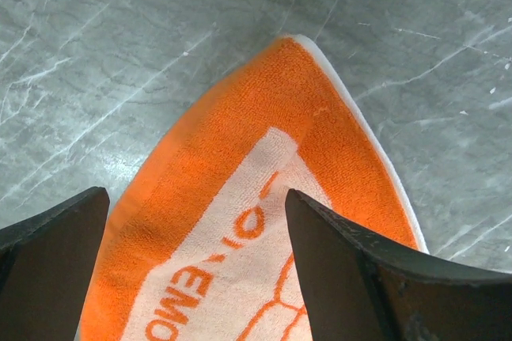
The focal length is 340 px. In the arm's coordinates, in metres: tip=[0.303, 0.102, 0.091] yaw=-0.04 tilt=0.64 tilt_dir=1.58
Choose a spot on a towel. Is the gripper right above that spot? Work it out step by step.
Towel: at (195, 281)
Where the gripper would land: (203, 158)
Error right in the picture ≈ -0.009 m
Error up in the picture ≈ -0.105 m
Picture right, in the arm's axes = (cos(yaw), sin(yaw)) = (cos(-0.04), sin(-0.04)) = (0.999, -0.040)
Picture up, in the arm's axes = (-sin(yaw), cos(yaw)) = (0.040, 0.999)
Move = error right * picture right + error up * picture up = -0.009 * (0.999, -0.040) + (-0.105) * (0.040, 0.999) = (-0.013, -0.105) m
Target = tip + move = (0.303, 0.102) + (-0.013, -0.105) = (0.290, -0.003) m
Distance to move = sqrt((-0.013)^2 + (-0.105)^2) = 0.106 m
Lined up (within 0.02 m)? 0.106 >= 0.02, so no
